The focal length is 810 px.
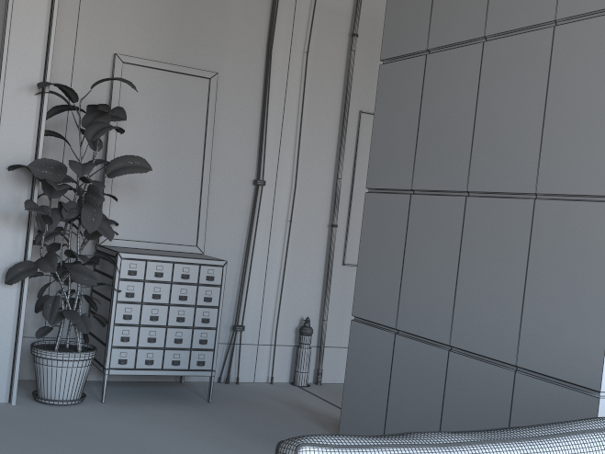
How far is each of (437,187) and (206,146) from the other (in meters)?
2.33

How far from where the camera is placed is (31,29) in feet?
16.8

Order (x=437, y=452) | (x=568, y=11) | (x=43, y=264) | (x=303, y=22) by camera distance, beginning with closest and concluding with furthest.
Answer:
1. (x=437, y=452)
2. (x=568, y=11)
3. (x=43, y=264)
4. (x=303, y=22)

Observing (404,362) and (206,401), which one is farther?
(206,401)

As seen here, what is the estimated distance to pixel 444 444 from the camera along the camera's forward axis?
1.88 meters

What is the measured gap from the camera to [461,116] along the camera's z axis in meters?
4.42

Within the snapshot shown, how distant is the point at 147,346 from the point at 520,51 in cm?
312

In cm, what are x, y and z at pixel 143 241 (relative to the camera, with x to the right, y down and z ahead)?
(-119, 11, 606)

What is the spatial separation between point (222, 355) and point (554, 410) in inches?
135

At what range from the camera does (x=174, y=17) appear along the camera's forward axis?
621 cm

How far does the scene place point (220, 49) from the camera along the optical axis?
640cm

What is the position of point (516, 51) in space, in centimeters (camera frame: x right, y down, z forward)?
(107, -87, 408)

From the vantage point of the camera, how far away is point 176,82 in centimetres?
621

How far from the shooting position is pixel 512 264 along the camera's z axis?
156 inches

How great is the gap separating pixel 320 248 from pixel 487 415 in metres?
3.08

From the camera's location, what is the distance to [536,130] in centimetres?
390

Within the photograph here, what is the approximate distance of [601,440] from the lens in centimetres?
209

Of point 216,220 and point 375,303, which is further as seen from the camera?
point 216,220

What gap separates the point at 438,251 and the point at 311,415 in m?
1.89

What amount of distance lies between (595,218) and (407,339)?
4.86 ft

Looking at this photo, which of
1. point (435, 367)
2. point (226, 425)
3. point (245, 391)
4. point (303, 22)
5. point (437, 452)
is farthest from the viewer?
point (303, 22)

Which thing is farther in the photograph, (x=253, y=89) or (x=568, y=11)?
(x=253, y=89)

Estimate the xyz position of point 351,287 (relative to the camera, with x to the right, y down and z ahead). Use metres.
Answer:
(0.42, 0.52, 7.07)
